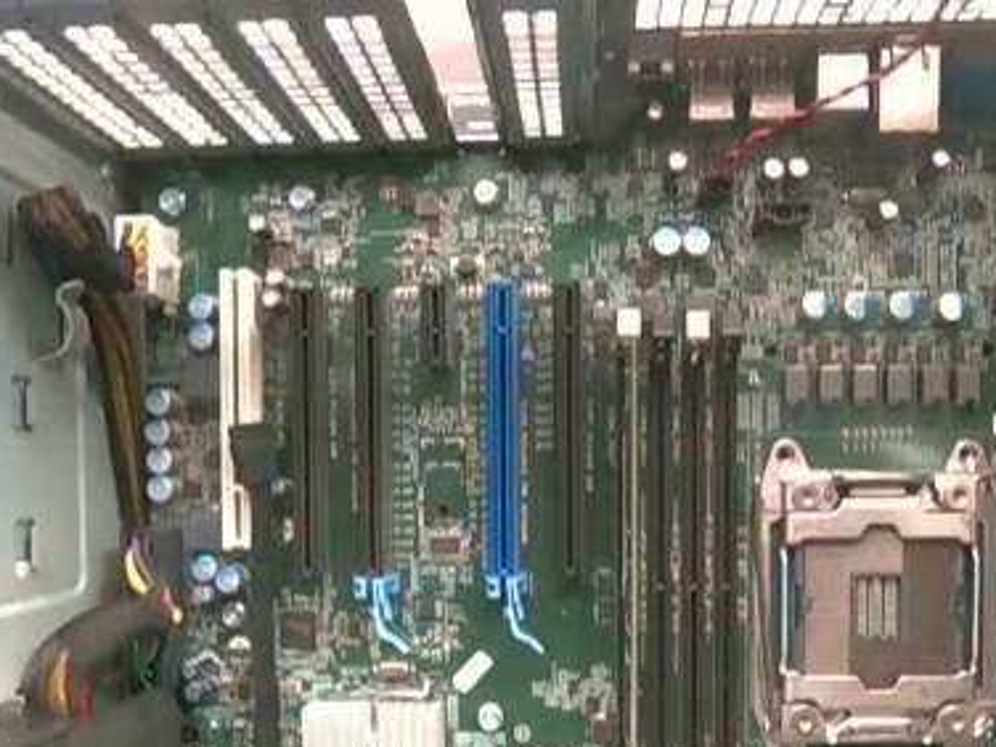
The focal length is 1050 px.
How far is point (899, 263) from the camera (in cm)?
32.5
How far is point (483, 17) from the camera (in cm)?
23.5
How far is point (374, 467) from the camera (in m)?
0.328
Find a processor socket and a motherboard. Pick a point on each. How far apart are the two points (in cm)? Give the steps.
Processor socket: at (878, 568), depth ≈ 32.6 cm
Motherboard: at (727, 488), depth ≈ 32.9 cm
Offset across the image ≈ 5.3 cm
Depth offset = 32.9 − 32.6 = 0.3 cm
Straight-line distance = √(offset across the image² + depth offset²) = √(5.3² + 0.3²) = 5.3 cm
